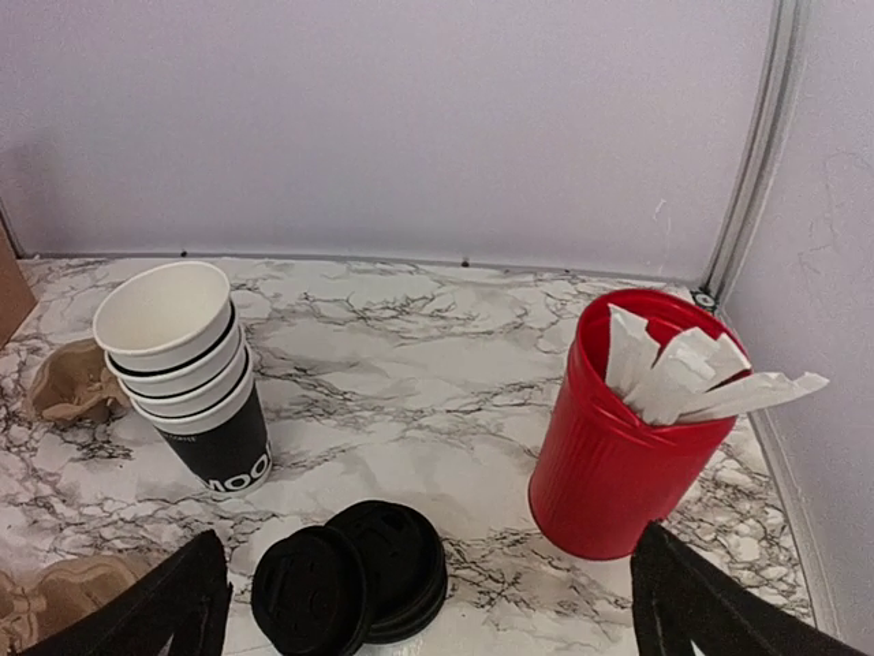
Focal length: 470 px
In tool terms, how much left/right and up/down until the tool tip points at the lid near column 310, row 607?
left 6.4 centimetres, down 15.0 centimetres

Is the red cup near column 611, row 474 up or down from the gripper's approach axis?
down

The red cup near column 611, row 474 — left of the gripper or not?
no

